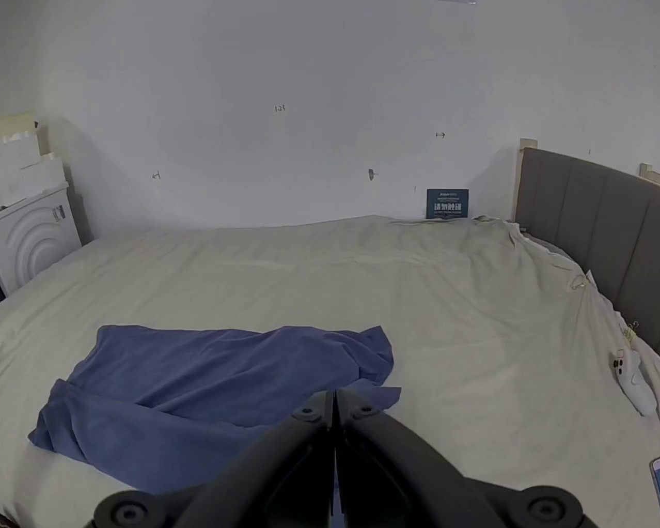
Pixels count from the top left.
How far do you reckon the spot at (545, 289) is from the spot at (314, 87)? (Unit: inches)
39.3

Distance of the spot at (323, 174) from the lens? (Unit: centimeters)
111.8

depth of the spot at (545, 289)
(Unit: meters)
0.546

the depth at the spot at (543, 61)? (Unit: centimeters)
78.1

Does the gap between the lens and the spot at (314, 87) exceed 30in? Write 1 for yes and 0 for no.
1

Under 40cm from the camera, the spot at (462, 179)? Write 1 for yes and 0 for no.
0

